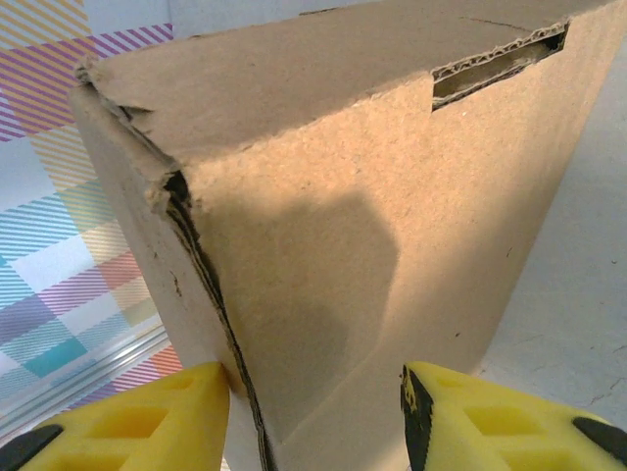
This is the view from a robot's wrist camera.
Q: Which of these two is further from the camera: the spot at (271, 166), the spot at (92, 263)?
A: spot at (92, 263)
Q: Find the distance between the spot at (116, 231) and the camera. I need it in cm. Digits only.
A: 56.7
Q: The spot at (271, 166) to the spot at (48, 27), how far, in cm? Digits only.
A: 38.9
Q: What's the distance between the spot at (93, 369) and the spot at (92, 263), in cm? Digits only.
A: 35.5
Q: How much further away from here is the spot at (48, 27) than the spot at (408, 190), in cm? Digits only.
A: 24.5
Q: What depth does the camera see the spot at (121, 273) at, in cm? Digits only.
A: 65.1
